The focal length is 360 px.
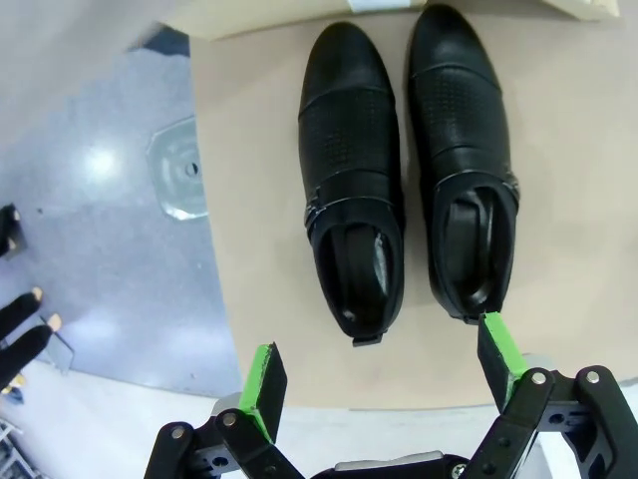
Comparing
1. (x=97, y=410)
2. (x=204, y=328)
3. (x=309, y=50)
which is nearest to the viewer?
(x=309, y=50)

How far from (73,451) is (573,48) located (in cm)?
378.9

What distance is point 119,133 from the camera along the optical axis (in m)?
1.327

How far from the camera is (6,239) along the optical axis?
1.562 meters

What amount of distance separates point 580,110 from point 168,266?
1.538 meters

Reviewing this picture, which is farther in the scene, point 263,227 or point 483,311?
point 263,227

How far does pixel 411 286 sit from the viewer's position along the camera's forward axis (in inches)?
14.49

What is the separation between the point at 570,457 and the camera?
1039 mm

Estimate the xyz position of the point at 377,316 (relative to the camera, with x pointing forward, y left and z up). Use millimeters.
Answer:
(285, -46, -57)

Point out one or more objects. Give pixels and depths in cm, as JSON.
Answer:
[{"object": "shoes", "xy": [354, 169], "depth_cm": 26.2}]

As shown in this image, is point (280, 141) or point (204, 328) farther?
point (204, 328)

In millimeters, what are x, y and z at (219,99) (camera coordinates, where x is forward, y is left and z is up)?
(338, 102, 148)

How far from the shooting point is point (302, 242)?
371 millimetres

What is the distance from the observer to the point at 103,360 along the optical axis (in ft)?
5.899

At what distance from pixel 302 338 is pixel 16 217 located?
7.058ft

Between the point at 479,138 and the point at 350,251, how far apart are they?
13.2 cm

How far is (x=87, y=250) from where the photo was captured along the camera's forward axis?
1.554 meters

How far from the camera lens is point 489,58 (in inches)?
11.25
